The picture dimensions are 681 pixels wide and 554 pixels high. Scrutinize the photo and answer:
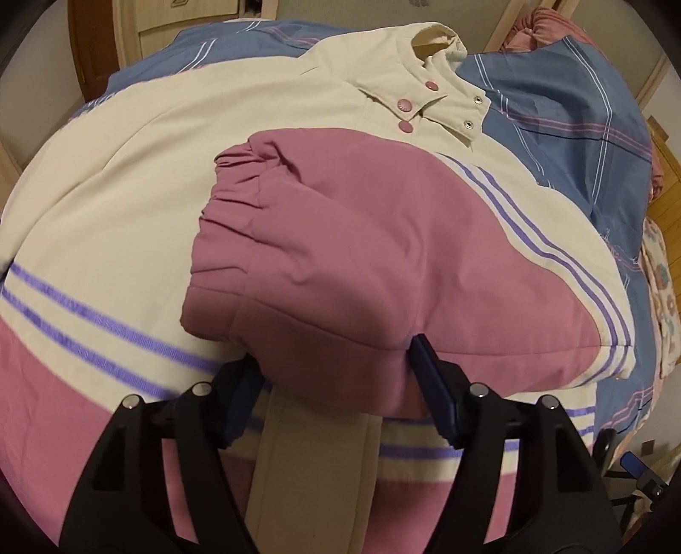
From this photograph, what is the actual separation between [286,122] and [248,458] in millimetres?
221

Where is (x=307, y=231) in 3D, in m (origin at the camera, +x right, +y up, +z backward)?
(-0.012, 0.015, -0.097)

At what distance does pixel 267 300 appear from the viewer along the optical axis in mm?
86

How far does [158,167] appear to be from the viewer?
0.439ft

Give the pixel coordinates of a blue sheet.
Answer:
(549,111)

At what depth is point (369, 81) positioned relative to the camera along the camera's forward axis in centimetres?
21.0

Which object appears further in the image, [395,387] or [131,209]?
[131,209]

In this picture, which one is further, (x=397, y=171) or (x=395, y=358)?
(x=397, y=171)

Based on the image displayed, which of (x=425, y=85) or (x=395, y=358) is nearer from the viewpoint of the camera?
(x=395, y=358)

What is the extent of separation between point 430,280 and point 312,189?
6.3cm

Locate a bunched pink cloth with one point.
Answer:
(549, 30)

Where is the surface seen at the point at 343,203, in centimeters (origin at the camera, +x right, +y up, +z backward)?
(0.1, 2.9, -10.9)

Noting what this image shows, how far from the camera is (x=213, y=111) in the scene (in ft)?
0.523

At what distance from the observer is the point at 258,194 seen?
0.104 meters

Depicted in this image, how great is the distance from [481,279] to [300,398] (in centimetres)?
9.6

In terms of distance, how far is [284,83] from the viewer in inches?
7.40

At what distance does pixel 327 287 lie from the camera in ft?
0.296

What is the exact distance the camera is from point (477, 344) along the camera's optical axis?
100mm

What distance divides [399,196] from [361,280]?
4.6cm
